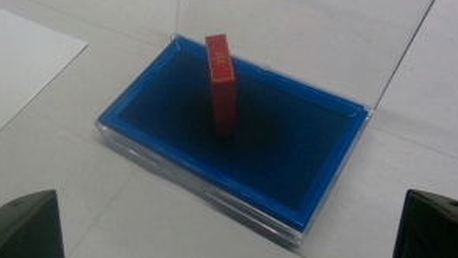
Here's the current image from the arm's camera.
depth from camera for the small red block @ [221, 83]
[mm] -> 152 mm.
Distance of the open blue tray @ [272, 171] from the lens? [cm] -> 17.5 cm.
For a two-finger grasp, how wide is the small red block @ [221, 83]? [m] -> 0.011 m.
